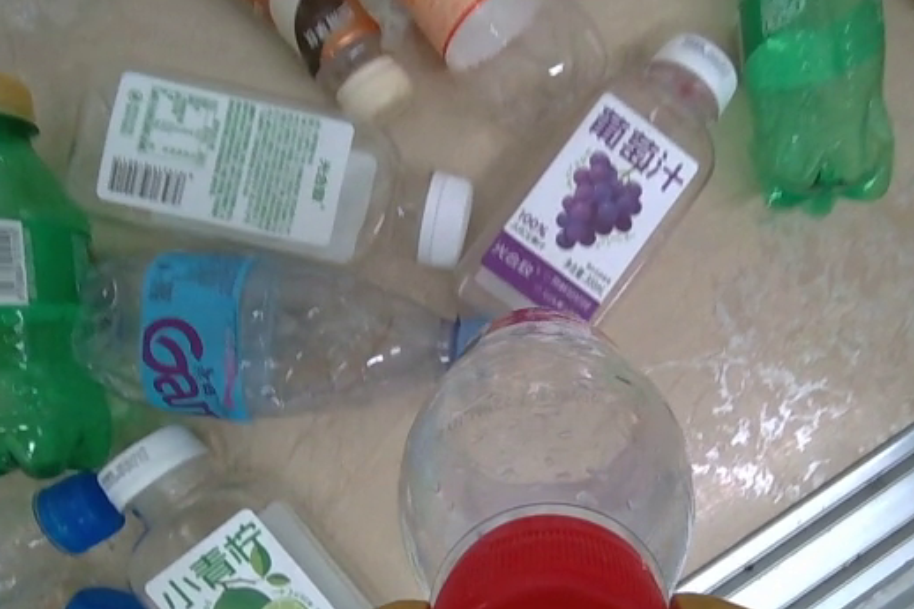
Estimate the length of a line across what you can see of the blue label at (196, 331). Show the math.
True span ≈ 6.4 cm
Opposite edges: (193, 414), (199, 255)
Span in pixels = √((199 − 193)² + (414 − 255)²) = 159 px
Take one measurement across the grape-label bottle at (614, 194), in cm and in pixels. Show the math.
True span ≈ 6.1 cm
Opposite edges: (553, 146), (665, 234)
Span in pixels = √((665 − 553)² + (234 − 146)²) = 142 px
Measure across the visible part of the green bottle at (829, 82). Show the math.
True span ≈ 5.6 cm
Opposite edges: (747, 89), (881, 79)
Span in pixels = √((881 − 747)² + (89 − 79)²) = 134 px
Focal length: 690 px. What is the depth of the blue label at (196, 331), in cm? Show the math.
Distance = focal length × true span / span in pixels = 690 × 6.4 / 159 = 27.8 cm
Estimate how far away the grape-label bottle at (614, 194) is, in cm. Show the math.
Distance = focal length × true span / span in pixels = 690 × 6.1 / 142 = 29.6 cm
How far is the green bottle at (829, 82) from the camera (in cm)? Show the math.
Distance = focal length × true span / span in pixels = 690 × 5.6 / 134 = 28.8 cm
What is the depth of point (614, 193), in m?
0.296
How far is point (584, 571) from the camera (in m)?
0.076
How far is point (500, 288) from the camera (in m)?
0.293
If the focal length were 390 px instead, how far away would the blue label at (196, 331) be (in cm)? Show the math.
Distance = focal length × true span / span in pixels = 390 × 6.4 / 159 = 15.7 cm
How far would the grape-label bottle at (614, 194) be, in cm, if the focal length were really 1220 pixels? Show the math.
Distance = focal length × true span / span in pixels = 1220 × 6.1 / 142 = 52.4 cm
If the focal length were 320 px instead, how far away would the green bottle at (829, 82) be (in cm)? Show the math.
Distance = focal length × true span / span in pixels = 320 × 5.6 / 134 = 13.4 cm
